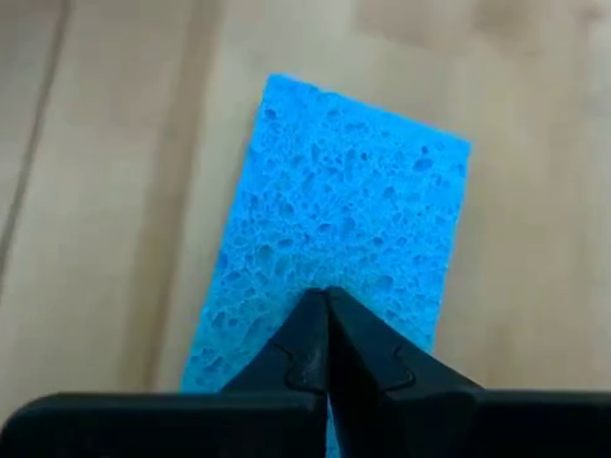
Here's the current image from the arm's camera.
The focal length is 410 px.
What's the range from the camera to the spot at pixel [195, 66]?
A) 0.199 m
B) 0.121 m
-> B
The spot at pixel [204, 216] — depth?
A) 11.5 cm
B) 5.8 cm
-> A
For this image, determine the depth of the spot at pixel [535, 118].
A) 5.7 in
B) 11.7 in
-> A
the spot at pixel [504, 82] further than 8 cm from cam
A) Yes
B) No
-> A
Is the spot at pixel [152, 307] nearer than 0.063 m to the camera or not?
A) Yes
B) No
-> B
